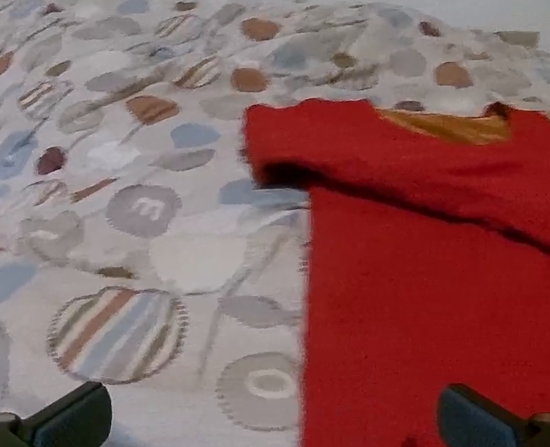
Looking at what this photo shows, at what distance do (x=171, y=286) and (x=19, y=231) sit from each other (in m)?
0.153

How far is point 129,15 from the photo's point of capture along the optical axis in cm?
76.9

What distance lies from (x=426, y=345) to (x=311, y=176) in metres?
0.200

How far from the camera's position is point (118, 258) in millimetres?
342

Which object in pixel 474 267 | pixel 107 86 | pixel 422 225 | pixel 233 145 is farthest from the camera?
pixel 107 86

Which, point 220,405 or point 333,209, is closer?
point 220,405

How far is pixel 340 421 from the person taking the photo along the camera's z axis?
21.8cm

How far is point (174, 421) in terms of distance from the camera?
0.234 meters

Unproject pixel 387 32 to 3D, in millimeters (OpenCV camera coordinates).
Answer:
(181, -312, 772)

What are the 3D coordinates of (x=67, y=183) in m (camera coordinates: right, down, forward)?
(-0.198, -0.041, 0.458)

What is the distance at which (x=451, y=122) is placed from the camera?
0.547 m

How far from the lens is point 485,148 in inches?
19.18

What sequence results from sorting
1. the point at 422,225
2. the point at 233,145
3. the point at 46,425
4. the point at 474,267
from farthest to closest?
the point at 233,145, the point at 422,225, the point at 474,267, the point at 46,425

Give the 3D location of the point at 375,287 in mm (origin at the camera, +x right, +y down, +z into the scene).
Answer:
(60, 38, 297)

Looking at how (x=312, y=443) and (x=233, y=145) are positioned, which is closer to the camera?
(x=312, y=443)

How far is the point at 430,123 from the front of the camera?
0.539m

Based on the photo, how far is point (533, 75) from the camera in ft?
2.527

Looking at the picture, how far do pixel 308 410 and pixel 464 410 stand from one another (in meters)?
0.118

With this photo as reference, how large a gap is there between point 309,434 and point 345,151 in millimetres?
251

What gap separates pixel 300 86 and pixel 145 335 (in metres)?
0.473

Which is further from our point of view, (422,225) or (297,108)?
(297,108)

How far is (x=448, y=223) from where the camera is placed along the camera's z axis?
359mm

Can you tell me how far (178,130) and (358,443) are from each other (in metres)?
0.399
